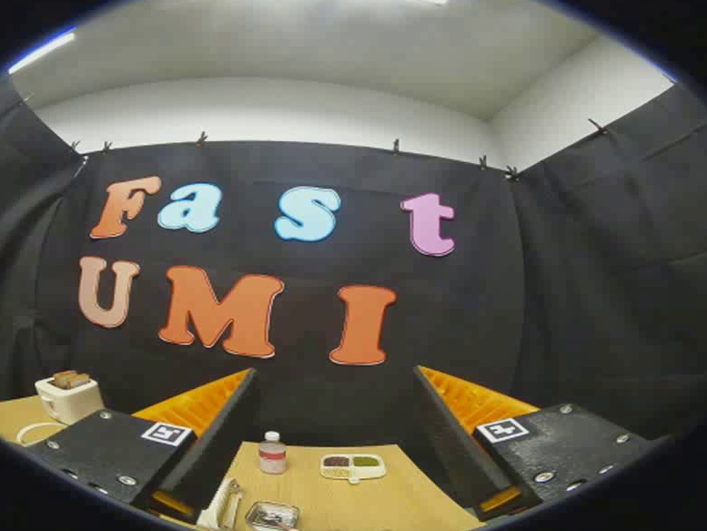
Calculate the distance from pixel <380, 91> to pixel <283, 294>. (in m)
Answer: 1.754 metres
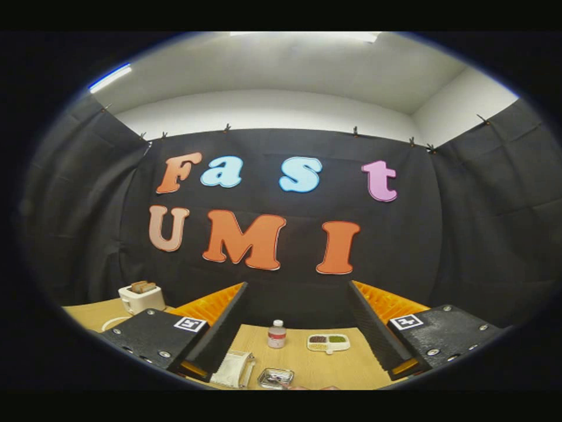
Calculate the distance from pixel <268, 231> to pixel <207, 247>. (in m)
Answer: 0.287 metres
